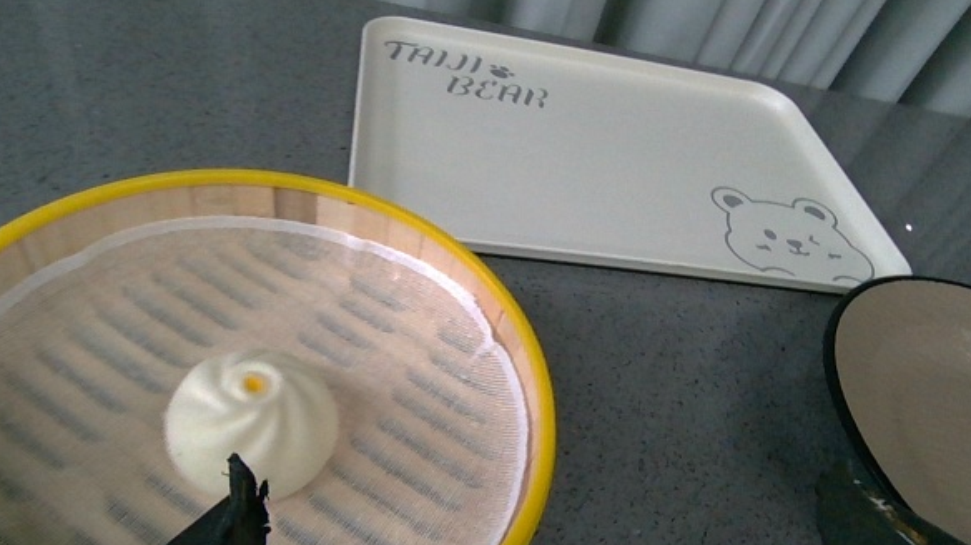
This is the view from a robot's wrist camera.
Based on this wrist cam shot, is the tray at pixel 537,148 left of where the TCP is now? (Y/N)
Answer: N
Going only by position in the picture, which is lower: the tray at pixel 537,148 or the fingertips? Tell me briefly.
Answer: In the picture, the fingertips appear lower than the tray at pixel 537,148.
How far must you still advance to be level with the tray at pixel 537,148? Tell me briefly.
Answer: Roughly 17 inches ahead of the tips.
